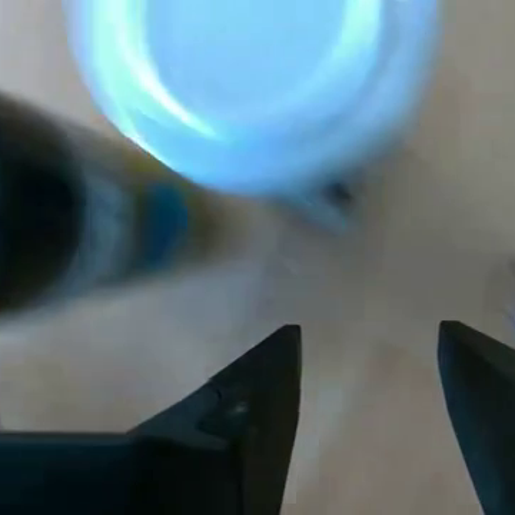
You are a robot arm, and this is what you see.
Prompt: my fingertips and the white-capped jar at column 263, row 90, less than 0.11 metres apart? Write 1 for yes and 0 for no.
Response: 1

